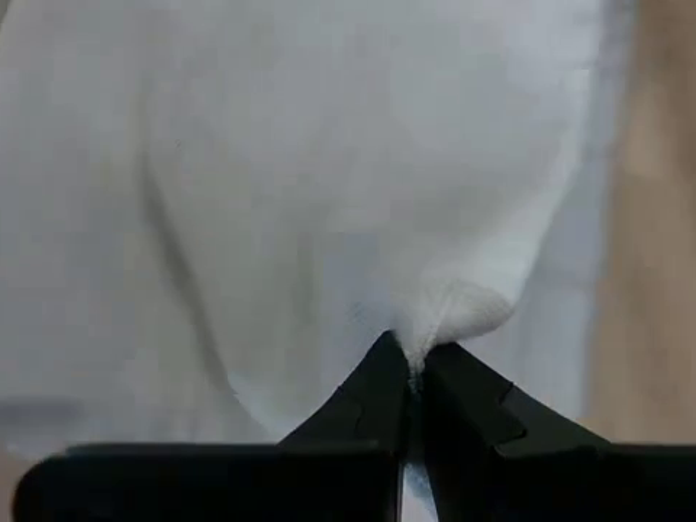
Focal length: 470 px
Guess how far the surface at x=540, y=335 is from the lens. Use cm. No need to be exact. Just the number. 21
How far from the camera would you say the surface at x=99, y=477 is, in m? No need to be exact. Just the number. 0.03
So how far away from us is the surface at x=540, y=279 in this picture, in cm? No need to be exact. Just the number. 22
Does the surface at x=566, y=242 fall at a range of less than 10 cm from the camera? no
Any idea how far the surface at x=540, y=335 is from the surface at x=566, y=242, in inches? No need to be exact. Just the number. 2
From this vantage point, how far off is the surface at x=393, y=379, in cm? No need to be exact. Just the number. 8
